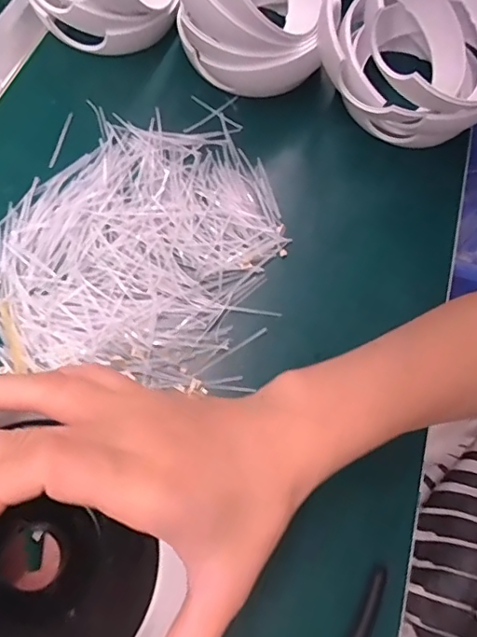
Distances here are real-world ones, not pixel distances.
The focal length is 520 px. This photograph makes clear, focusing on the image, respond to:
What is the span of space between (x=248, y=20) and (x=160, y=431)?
260 mm

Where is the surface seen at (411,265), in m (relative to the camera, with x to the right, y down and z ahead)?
(0.126, -0.040, 0.362)

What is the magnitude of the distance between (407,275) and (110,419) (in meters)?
0.24

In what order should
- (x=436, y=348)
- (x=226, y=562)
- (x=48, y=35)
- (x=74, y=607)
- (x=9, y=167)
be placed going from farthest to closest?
(x=48, y=35), (x=9, y=167), (x=436, y=348), (x=74, y=607), (x=226, y=562)

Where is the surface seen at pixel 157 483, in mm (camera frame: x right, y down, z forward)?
(-26, 53, 183)

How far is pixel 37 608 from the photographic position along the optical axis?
0.725 ft

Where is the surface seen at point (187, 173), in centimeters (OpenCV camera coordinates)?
(-3.4, -10.4, 36.2)

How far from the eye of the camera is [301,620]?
0.28m

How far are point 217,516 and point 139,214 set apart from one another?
0.22m

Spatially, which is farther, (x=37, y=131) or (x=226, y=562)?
(x=37, y=131)

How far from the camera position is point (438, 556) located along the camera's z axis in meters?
0.35

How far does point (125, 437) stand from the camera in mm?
193

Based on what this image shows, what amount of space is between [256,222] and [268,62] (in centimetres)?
11.5

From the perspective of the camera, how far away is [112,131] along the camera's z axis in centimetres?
37.6

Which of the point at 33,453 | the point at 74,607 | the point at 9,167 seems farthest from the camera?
the point at 9,167

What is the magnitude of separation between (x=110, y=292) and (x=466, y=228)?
80.6 centimetres

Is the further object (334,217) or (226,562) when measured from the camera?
(334,217)

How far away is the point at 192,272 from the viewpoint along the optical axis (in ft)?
1.11

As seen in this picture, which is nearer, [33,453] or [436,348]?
[33,453]

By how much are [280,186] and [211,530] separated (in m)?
0.25

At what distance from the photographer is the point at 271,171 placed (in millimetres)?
371

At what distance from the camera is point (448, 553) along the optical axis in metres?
0.34

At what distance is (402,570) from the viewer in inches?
11.40
